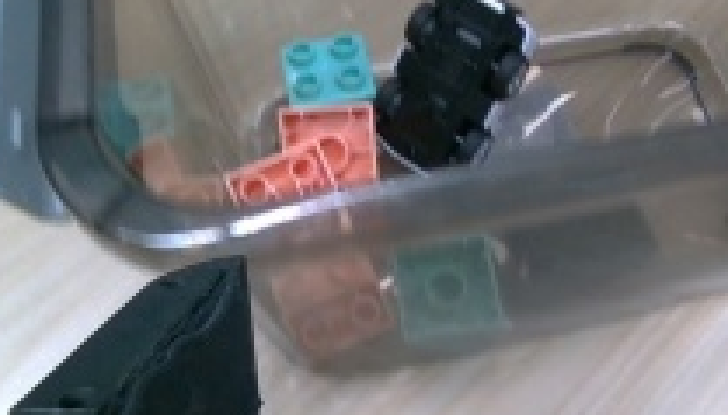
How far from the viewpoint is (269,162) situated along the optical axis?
247 mm

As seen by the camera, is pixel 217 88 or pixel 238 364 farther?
pixel 217 88

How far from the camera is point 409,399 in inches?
9.73

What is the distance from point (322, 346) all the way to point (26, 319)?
115 mm

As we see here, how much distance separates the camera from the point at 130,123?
173 millimetres

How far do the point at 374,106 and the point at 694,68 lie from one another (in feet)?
0.452

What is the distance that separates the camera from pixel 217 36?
0.296m

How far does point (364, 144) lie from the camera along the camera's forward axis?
0.268m

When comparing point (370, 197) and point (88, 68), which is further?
point (88, 68)

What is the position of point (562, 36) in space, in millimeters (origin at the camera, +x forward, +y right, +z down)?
(319, 85, -73)

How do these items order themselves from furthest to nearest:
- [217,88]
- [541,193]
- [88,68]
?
[217,88] → [88,68] → [541,193]

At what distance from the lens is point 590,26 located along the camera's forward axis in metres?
0.324

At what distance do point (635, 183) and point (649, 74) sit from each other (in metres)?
0.192

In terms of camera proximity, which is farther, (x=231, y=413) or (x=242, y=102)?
(x=242, y=102)

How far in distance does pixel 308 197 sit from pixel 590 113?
0.632 ft

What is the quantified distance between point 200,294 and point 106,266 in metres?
0.207

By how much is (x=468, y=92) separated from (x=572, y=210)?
13.0 centimetres

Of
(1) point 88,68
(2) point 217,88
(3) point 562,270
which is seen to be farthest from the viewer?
(2) point 217,88

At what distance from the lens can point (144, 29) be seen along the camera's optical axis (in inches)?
8.36

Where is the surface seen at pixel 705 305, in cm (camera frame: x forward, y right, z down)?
(25.2, 12.1, 3.4)

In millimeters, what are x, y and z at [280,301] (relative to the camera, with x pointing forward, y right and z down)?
(189, -20, 23)

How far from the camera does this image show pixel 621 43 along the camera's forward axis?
31.5cm

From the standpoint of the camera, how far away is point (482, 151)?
0.272 metres
